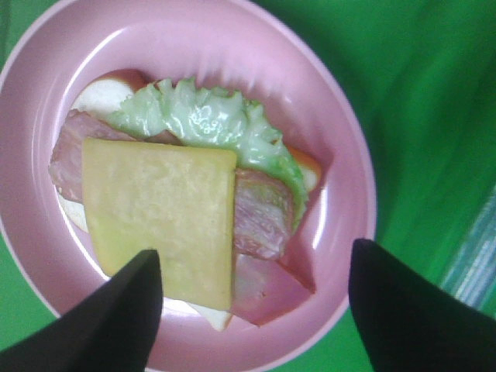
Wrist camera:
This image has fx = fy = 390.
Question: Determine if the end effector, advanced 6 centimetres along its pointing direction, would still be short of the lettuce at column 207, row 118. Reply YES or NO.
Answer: YES

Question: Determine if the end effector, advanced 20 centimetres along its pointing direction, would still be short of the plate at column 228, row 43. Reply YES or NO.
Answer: NO

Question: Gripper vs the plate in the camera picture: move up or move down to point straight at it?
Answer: up

